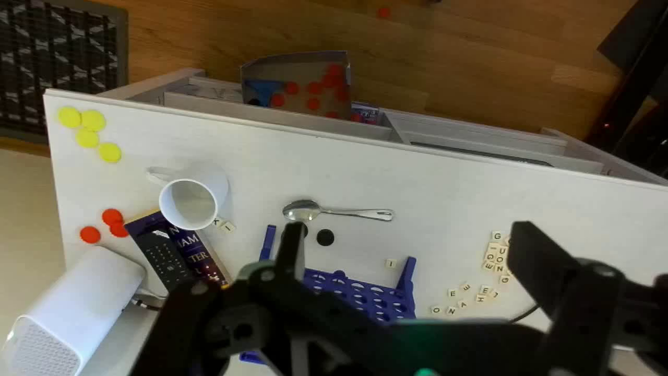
Seen from the camera, the white table near (417, 177) lies at a depth of 0.641 m.
The camera is separated from pixel (608, 136) by 1.210 m.
From where the picture was taken, pixel (59, 115) is about 0.595 m away.
Between pixel (73, 359) and pixel (534, 53), the object deeper in the scene is pixel (534, 53).
As the crow flies, the white table near (417, 177) to pixel (203, 214) is 0.349 m.
Between pixel (203, 214) and pixel (368, 96), the one that comes first in depth is pixel (203, 214).
